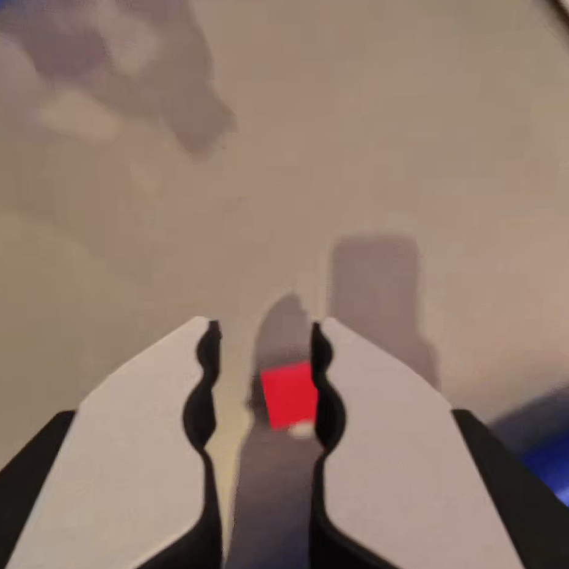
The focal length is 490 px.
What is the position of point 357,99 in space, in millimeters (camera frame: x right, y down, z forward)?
(44, -110, 322)

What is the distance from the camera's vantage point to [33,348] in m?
0.304

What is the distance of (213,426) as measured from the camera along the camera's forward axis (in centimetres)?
10.8

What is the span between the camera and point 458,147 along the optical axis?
0.311m

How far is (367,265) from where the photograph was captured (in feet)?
0.984

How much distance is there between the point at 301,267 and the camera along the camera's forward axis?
303 millimetres

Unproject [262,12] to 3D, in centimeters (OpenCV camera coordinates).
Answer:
(-1.5, -16.8, 33.9)

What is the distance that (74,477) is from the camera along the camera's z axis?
76 millimetres

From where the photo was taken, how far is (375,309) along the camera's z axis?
0.294m

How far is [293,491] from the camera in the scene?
0.904 ft

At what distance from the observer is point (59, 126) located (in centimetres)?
33.3

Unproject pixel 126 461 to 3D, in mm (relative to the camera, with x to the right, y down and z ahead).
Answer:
(-27, 30, 79)
